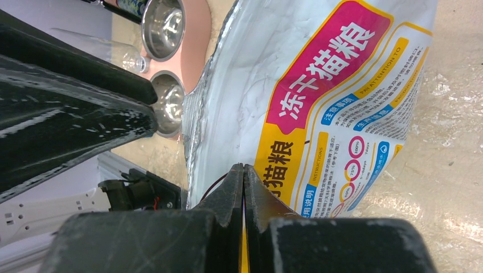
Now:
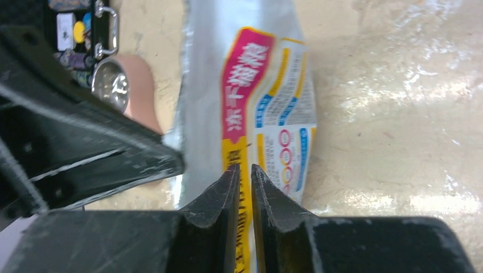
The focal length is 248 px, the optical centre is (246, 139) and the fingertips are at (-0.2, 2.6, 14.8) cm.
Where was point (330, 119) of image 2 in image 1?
[419, 134]
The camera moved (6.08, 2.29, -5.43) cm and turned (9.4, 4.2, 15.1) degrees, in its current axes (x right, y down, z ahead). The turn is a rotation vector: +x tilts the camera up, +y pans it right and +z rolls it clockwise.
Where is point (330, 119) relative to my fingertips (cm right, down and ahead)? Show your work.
In image 1: (419, 134)
Lens distortion: small
With the camera's turn undone = (419, 134) rotated by (-9.4, -4.2, -15.1) degrees = (391, 133)
Shift in x = 391 - 330 = 61 px
Pixels from centre = 391 - 246 = 145 px
Depth = (focal length × move right - pixels from centre × move ahead) / shift = (248 × 6.08 - 145 × (-5.43)) / 61 = (1507.84 - (-787.35)) / 61 = 2295.19 / 61 = 37.6 cm
Right of the camera ≈ 12.9 cm
Down from the camera ≈ -3.2 cm
Offset = (right, down, depth) - fingertips = (12.9, -3.2, 37.6) - (-0.2, 2.6, 14.8) = (13.1, -5.8, 22.8) cm
Between the fingers? no
